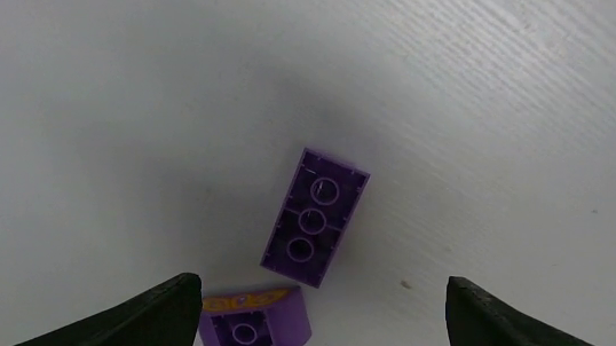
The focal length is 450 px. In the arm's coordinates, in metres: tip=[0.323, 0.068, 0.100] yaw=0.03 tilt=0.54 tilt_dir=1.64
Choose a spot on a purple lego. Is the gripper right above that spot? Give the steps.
Purple lego: pixel (326, 188)
Where the gripper would land: (330, 221)
Offset right in the picture ≈ -0.002 m
Offset up in the picture ≈ 0.016 m
Picture right, in the arm's axes = (cos(yaw), sin(yaw)) = (cos(0.03), sin(0.03)) = (1.000, 0.030)
Picture up, in the arm's axes = (-sin(yaw), cos(yaw)) = (-0.030, 1.000)
Move = offset right * picture right + offset up * picture up = -0.002 * (1.000, 0.030) + 0.016 * (-0.030, 1.000) = (-0.002, 0.016) m
New position = tip + move = (0.323, 0.068) + (-0.002, 0.016) = (0.321, 0.084) m
Distance to move = sqrt((-0.002)^2 + 0.016^2) = 0.016 m
Lined up (within 0.02 m)? 0.016 < 0.02, so yes
